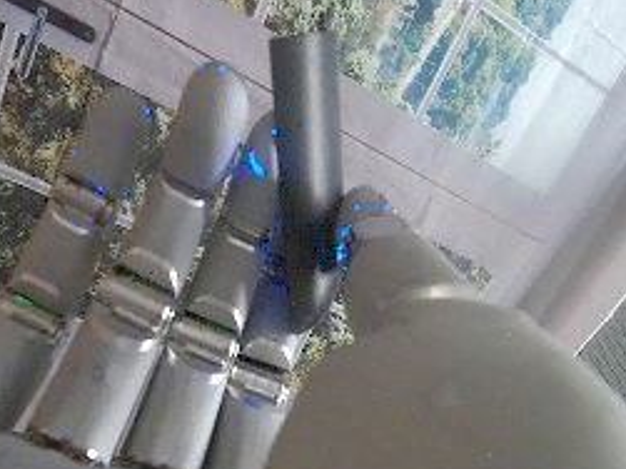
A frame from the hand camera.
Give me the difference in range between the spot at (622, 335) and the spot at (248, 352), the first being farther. 1283 mm.
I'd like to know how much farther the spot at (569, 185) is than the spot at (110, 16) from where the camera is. 211 mm.
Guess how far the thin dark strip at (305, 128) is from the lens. 129 mm.
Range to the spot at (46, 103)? 512 mm.
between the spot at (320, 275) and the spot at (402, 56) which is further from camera The spot at (402, 56).
